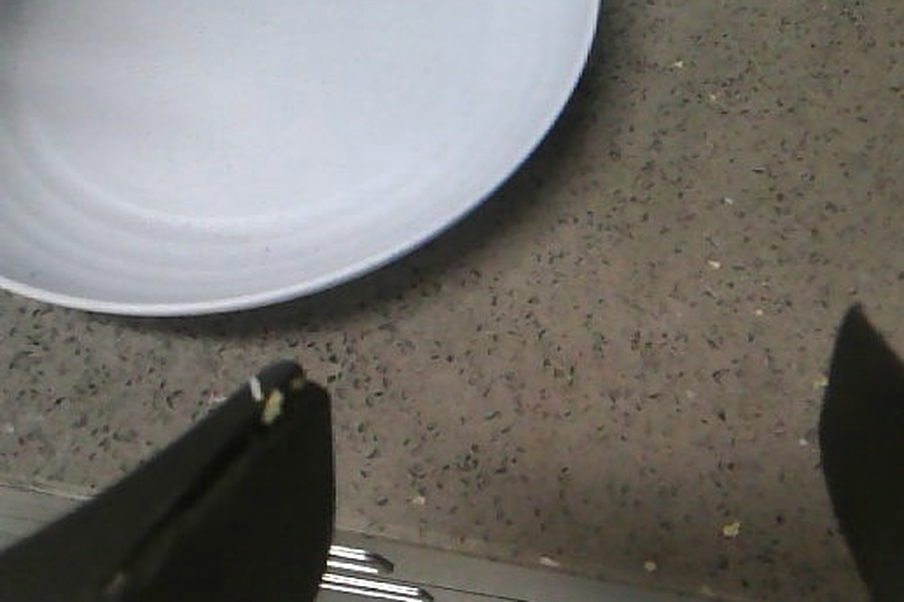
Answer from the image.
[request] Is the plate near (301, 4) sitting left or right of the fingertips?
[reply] left
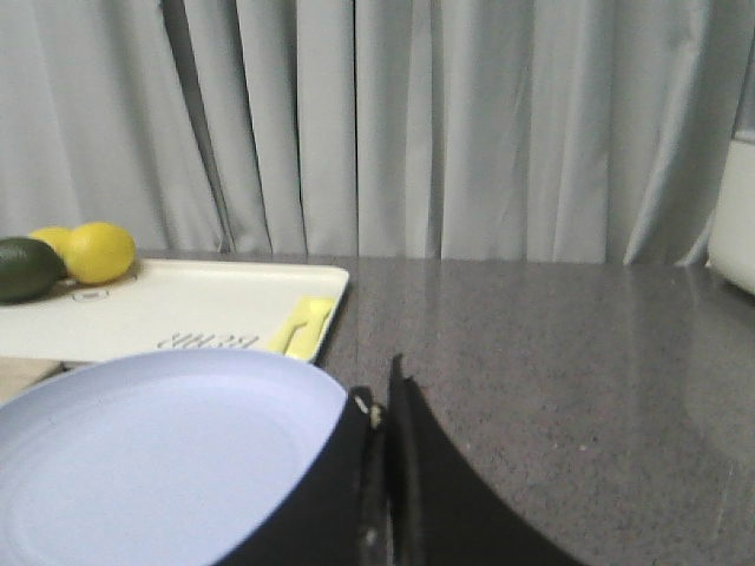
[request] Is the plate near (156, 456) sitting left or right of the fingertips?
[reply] left
